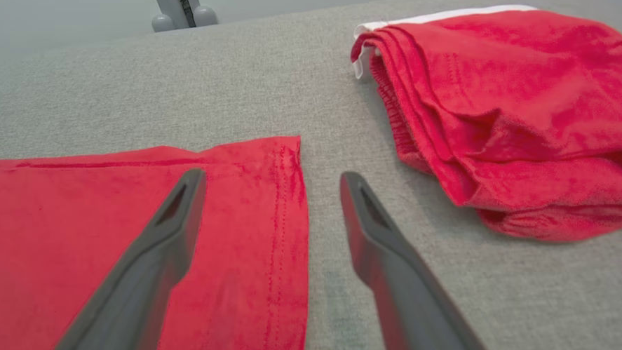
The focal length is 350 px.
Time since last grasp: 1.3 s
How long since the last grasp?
1.3 s

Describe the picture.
A gripper's two dark fingers hover over a grey surface with a red cloth laid flat on the left and a folded pile of red fabric at the upper right.

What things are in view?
Two dark gripper fingers, a flat red cloth, a folded red fabric bundle with a white edge behind it, a grey surface and a small grey object at the top edge are in view.

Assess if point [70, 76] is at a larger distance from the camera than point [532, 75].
yes

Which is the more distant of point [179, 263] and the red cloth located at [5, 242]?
the red cloth located at [5, 242]

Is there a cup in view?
No, there is no cup in view.

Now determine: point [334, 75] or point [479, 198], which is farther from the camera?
point [334, 75]

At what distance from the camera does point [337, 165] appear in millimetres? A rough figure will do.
197 mm

